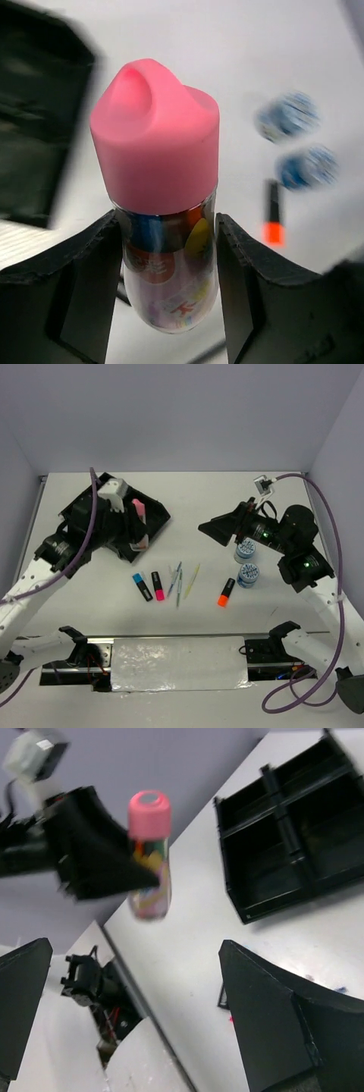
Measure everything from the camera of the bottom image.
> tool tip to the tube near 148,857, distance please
The gap is 16.5 cm.
